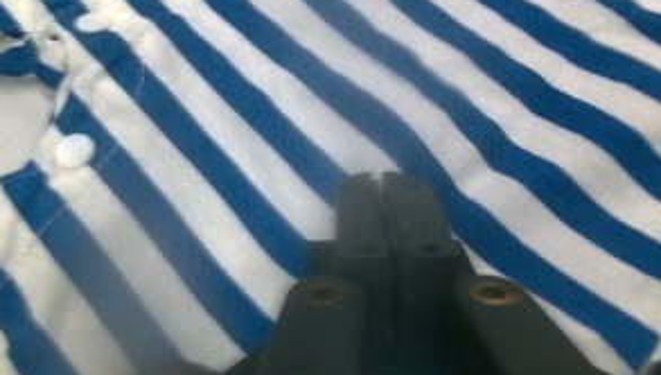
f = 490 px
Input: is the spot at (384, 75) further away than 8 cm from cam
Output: yes
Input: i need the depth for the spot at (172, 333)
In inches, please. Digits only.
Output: 3.7
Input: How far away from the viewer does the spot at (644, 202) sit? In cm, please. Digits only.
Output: 10.1
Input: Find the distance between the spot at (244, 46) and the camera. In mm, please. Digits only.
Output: 137
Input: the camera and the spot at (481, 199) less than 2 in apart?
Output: no
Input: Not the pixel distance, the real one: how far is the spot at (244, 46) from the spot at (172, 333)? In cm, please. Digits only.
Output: 8.1
